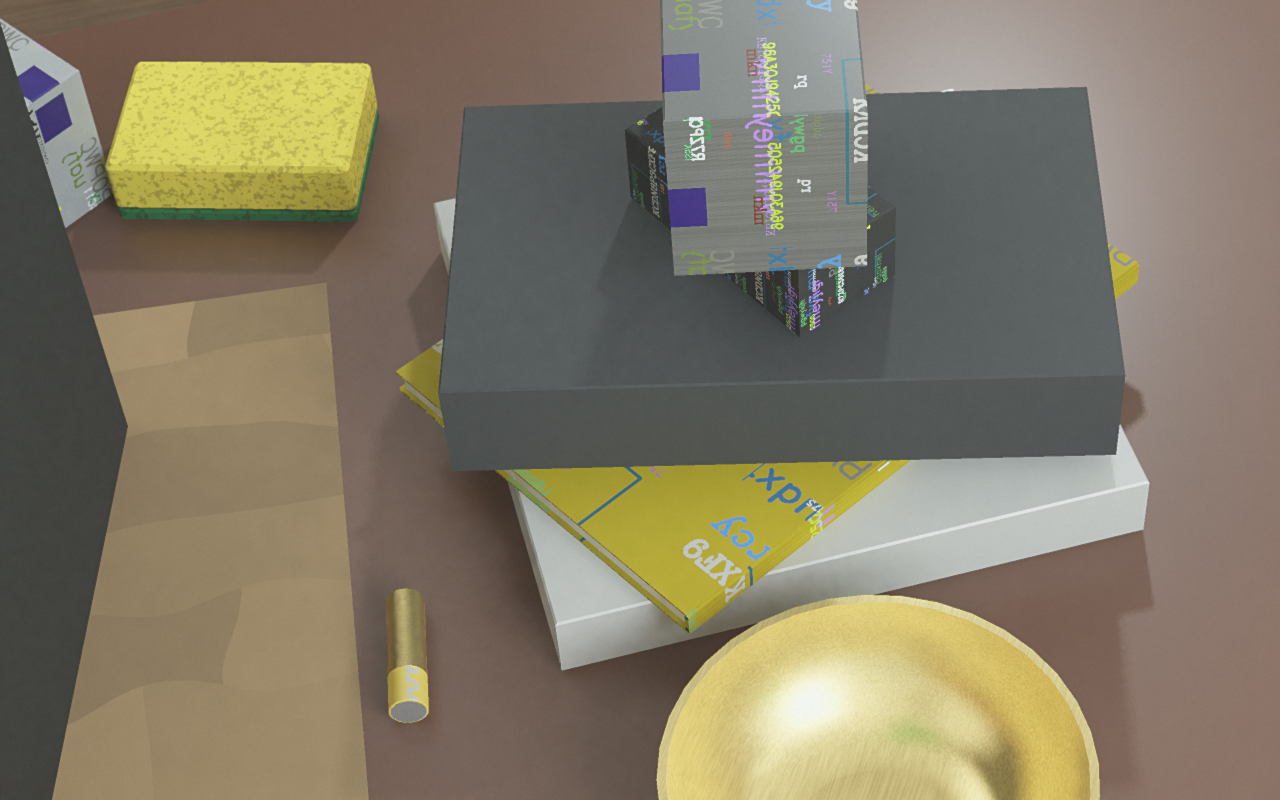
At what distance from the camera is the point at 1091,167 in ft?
3.28

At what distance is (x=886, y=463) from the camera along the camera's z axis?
3.193ft

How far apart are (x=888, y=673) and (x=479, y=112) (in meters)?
0.28

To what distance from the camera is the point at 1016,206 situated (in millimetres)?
990

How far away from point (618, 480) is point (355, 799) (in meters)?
0.15

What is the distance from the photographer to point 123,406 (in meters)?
1.06

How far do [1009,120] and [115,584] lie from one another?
381mm

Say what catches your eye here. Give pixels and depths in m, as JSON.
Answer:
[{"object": "battery", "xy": [406, 656], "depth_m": 0.959}]

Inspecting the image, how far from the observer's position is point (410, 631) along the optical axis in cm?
96.7

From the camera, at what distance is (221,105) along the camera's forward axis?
1132 millimetres

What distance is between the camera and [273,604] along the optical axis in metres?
1.00

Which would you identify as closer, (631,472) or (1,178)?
(1,178)

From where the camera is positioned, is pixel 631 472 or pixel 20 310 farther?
pixel 631 472

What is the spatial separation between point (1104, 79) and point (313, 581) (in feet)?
1.35

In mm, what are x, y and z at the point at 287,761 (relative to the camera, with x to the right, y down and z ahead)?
(-125, 128, 949)

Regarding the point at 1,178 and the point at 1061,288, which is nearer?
the point at 1,178

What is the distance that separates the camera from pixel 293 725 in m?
0.96

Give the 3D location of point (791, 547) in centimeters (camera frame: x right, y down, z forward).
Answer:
(5.4, 5.3, 95.8)
